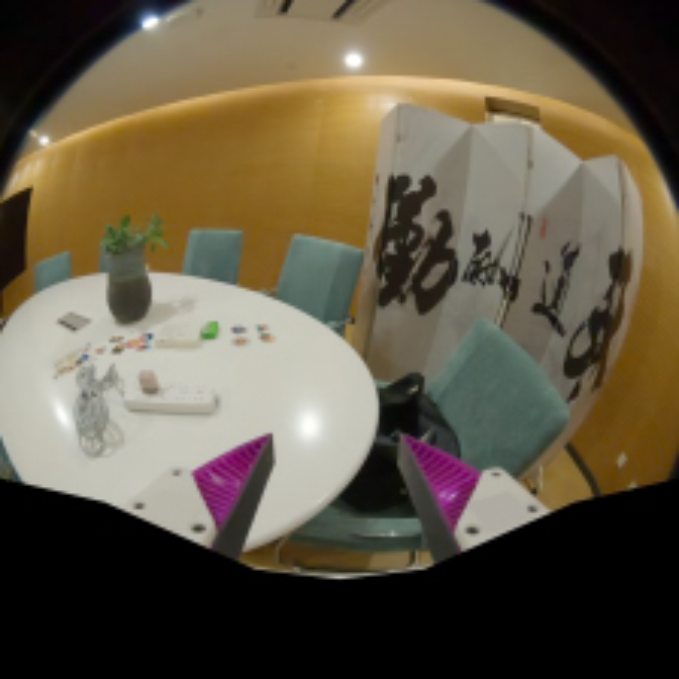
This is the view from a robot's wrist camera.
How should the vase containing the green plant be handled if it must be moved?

Grip the body of the vase securely and keep it upright so that it does not tip over.

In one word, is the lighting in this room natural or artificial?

Artificial

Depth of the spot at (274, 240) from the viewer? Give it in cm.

264.4 centimetres

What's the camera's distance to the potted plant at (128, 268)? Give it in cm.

66.5 centimetres

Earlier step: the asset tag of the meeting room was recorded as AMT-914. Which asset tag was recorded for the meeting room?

AMT-914

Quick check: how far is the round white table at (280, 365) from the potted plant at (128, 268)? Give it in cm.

64.8 centimetres

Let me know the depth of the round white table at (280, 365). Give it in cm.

69.0 centimetres

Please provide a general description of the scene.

The photo shows a meeting room with a white table surrounded by teal chairs. Various items rest on the table, including a plant in a dark vase, a bundled cable and several small objects. A folding screen with large black calligraphy stands against a wood-toned wall.

